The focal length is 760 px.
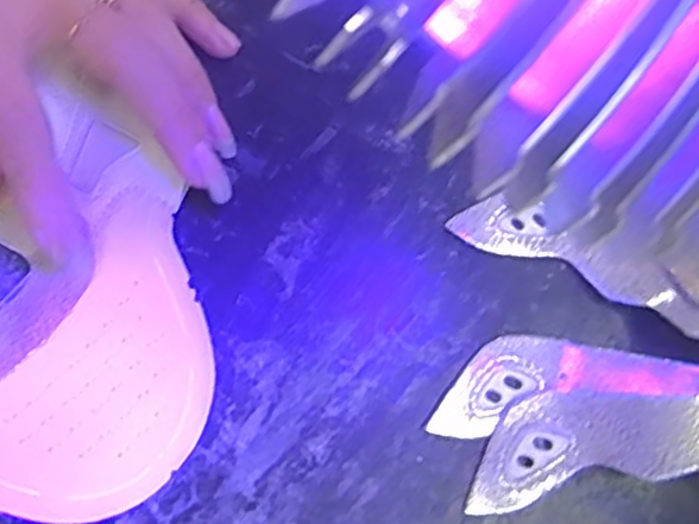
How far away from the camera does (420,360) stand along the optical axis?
0.23 m

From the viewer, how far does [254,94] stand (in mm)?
260

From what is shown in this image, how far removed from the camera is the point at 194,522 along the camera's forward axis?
22.3cm

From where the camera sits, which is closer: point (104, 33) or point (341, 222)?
point (104, 33)

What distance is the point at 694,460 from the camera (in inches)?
8.20

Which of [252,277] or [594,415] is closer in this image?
[594,415]

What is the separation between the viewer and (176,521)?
0.732 ft

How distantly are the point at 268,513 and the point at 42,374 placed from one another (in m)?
0.08

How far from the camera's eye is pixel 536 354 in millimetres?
232

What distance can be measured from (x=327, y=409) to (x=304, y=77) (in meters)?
0.11

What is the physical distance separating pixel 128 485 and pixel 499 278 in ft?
0.42

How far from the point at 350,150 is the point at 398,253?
3.9cm

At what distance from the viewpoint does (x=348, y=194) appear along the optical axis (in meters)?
0.25

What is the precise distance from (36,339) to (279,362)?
75mm

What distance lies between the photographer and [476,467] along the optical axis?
0.745 ft

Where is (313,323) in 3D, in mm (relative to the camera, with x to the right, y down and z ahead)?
(-11, 19, 238)

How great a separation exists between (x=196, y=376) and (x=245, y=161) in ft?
0.24

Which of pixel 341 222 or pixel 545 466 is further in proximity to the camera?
pixel 341 222

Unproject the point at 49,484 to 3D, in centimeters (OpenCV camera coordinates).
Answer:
(-8.8, 6.5, 22.1)

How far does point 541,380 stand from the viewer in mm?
230

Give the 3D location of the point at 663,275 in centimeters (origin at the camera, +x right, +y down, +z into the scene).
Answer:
(9.3, 0.4, 22.9)
